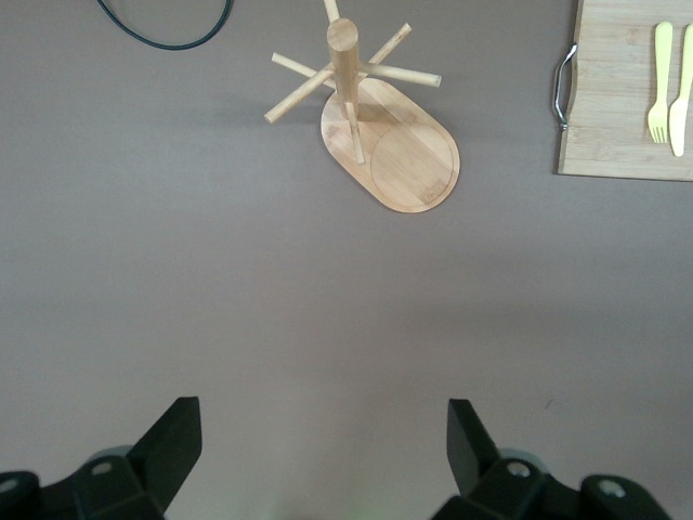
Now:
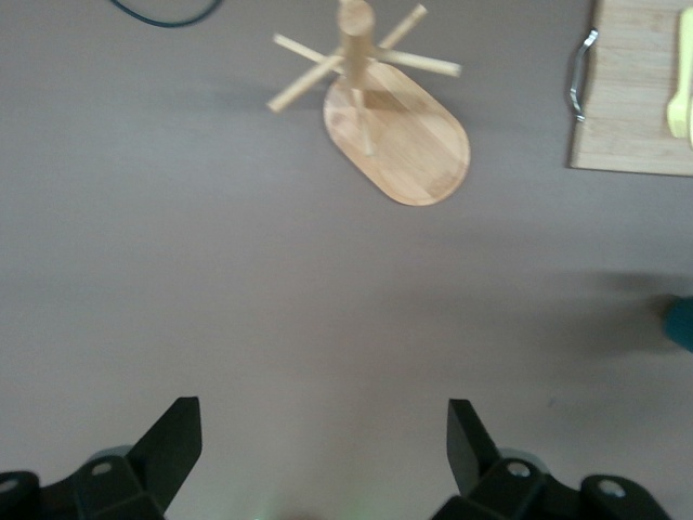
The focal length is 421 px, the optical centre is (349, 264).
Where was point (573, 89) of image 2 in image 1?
[557, 99]
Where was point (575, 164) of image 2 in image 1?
[562, 170]
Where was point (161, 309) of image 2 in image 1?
[166, 316]
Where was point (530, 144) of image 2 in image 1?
[517, 152]
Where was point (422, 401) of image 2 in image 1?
[421, 404]
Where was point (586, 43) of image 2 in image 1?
[568, 57]
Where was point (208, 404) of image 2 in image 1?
[209, 409]
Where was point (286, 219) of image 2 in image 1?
[285, 227]
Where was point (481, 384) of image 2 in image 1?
[478, 386]
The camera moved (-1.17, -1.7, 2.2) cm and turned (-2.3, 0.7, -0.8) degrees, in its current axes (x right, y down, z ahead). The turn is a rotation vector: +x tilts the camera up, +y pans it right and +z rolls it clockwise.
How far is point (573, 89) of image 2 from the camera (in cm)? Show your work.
In image 1: (557, 99)
Lens distortion: small
Corrected for the turn = (557, 99) rotated by (2.3, -0.7, 0.8) degrees = (556, 83)
Disparity in x = 556 - 573 = -17 px
Pixels from centre = 556 - 349 = 207 px
Depth = (focal length · move right - pixels from centre · move ahead) / disparity = (421 · (-1.17) - 207 · 2.2) / (-17) = (-492.57 - 455.4) / (-17) = -947.97 / (-17) = 55.8 cm
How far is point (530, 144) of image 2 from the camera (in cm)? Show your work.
In image 1: (517, 152)
Lens distortion: small
Corrected for the turn = (517, 152) rotated by (2.3, -0.7, 0.8) degrees = (515, 137)
Disparity in x = 515 - 530 = -15 px
Pixels from centre = 515 - 349 = 166 px
Depth = (focal length · move right - pixels from centre · move ahead) / disparity = (421 · (-1.17) - 166 · 2.2) / (-15) = (-492.57 - 365.2) / (-15) = -857.77 / (-15) = 57.2 cm
